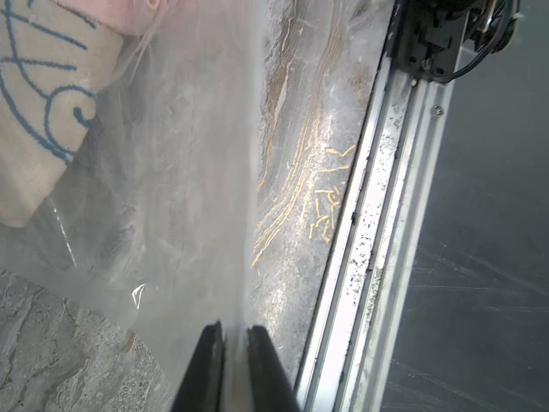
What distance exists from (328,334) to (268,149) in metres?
0.19

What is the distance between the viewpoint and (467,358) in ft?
1.20

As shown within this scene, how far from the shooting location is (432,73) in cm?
34.5

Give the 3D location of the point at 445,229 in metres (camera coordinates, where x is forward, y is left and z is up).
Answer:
(0.359, -0.186, -0.022)

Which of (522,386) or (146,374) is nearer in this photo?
(146,374)

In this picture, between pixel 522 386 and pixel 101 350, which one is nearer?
pixel 101 350

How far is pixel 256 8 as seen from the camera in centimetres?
30.4

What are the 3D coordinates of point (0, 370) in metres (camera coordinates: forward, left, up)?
(0.253, 0.247, -0.138)

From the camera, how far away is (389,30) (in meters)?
0.34

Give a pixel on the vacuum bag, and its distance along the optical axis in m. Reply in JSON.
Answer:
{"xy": [186, 200], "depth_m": 0.291}

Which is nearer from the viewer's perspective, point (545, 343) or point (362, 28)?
point (362, 28)

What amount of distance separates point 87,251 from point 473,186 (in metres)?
0.42

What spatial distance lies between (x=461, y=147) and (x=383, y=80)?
0.11 metres

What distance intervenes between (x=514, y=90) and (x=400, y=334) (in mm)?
297

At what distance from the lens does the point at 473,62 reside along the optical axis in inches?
13.58

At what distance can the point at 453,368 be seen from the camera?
1.190 ft

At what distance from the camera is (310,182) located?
32.3 centimetres

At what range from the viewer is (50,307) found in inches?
10.30
